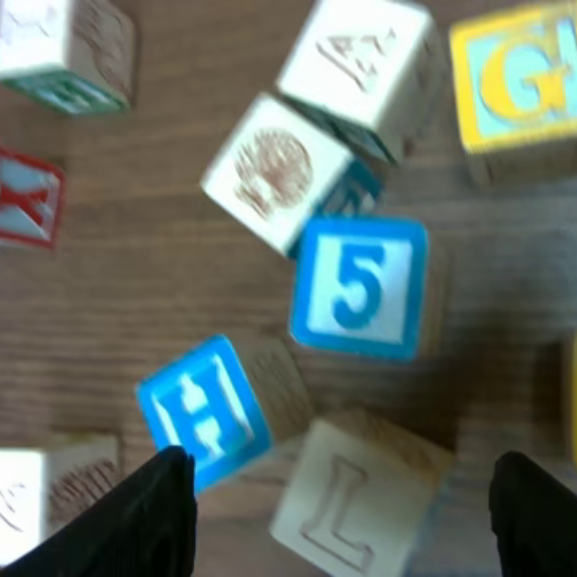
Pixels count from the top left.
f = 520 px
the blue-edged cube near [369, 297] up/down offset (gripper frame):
up 0.02 m
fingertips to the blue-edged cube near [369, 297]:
0.04 m
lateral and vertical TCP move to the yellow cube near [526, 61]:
right 0.04 m / up 0.07 m
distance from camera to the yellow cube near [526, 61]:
0.11 m
